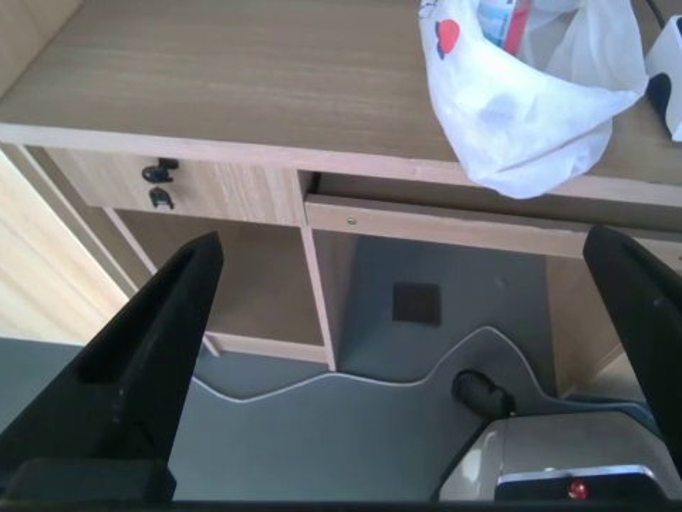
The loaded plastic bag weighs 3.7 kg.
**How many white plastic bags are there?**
Just one.

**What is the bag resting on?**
It is resting on a light wood-grain desk.

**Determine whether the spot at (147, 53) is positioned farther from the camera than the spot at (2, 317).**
no

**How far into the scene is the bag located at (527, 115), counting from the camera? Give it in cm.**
approximately 34.1 centimeters

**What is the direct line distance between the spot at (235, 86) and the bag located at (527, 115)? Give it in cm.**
approximately 29.1 centimeters

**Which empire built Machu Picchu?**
The Inca Empire

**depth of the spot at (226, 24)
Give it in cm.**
approximately 54.1 centimeters

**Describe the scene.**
A wooden desk with a drawer and an open compartment stands on a grey floor, with a white plastic bag on top near the edge. A pale cable runs across the floor below. Black gripper fingers show at the left and right, and part of a grey and black machine with a red button is at the bottom right.

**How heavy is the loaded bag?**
3.7 kg

